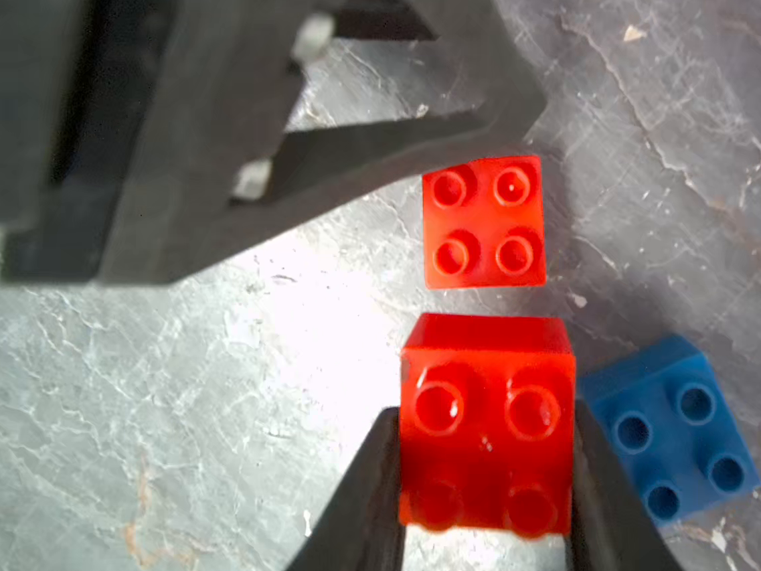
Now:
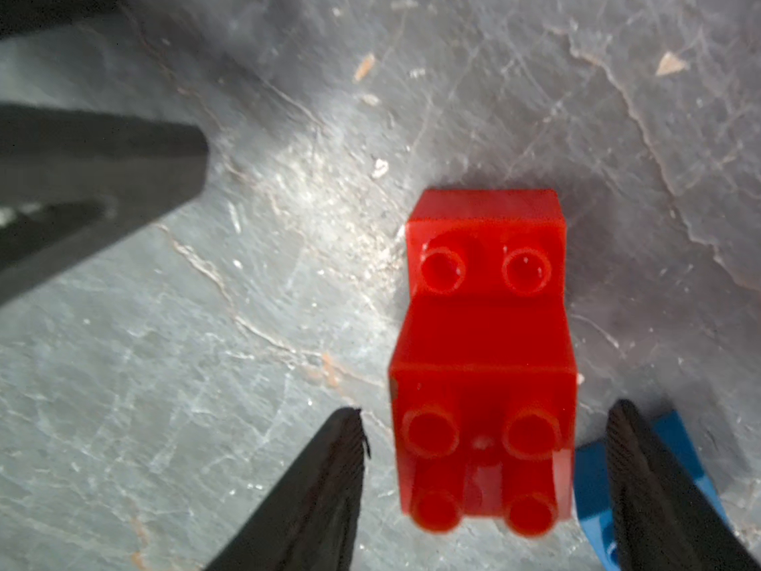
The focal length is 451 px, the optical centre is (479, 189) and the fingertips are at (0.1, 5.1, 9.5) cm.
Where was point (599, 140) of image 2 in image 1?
[586, 88]
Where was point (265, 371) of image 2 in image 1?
[306, 295]
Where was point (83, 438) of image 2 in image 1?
[121, 372]
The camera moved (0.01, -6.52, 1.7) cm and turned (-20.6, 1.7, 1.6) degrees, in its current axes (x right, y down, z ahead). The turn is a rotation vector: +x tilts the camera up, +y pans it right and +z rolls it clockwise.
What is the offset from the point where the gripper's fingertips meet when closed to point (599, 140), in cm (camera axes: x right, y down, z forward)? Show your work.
In image 1: (586, 88)
Lens distortion: small
With the camera's turn undone = (586, 88) rotated by (20.6, -1.7, -1.6) degrees = (583, -108)
Disparity in y = -108 - 140 = -248 px
Pixels from centre = -108 - 189 = -297 px
Depth = (focal length * move down - pixels from centre * move ahead) / disparity = (451 * (-6.52) - (-297) * 1.7) / (-248) = (-2940.52 - (-504.9)) / (-248) = -2435.62 / (-248) = 9.8 cm
Right of the camera = (x - centre x) * depth / focal length = (599 - 479) * 9.8 / 451 = 2.6 cm
Down from the camera = (y - centre y) * depth / focal length = (140 - 189) * 9.8 / 451 = -1.1 cm
From the fingertips = (right, down, depth) - fingertips = (2.6, -1.1, 9.8) - (0.1, 5.1, 9.5) = (2.5, -6.2, 0.3) cm
Is that point where the fingertips would close? no
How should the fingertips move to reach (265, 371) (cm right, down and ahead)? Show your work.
In image 1: (306, 295)
Lens distortion: small
With the camera's turn undone = (306, 295) rotated by (20.6, -1.7, -1.6) degrees = (295, 136)
Disparity in y = 136 - 371 = -235 px
Pixels from centre = 136 - 189 = -53 px
Depth = (focal length * move down - pixels from centre * move ahead) / disparity = (451 * (-6.52) - (-53) * 1.7) / (-235) = (-2940.52 - (-90.1)) / (-235) = -2850.42 / (-235) = 12.1 cm
Right of the camera: about -5.7 cm
Down from the camera: about 4.6 cm
From the fingertips = (right, down, depth) - fingertips = (-5.7, 4.6, 12.1) - (0.1, 5.1, 9.5) = (-5.8, -0.5, 2.6) cm
Is that point where the fingertips would close? no
